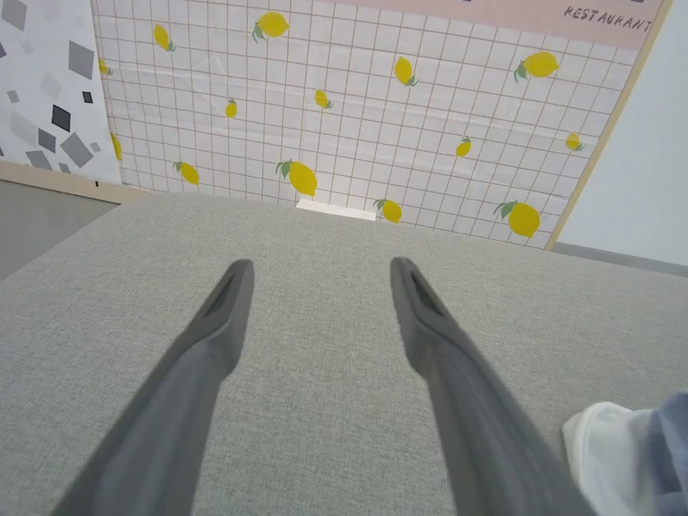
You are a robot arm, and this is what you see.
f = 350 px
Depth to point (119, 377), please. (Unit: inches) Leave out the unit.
8.3
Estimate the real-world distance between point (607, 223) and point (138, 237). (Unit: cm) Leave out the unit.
128.9
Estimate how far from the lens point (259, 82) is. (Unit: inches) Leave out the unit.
32.6
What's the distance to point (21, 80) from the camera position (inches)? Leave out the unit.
34.2
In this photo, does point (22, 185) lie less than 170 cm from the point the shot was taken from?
Yes
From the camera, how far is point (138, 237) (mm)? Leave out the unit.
349
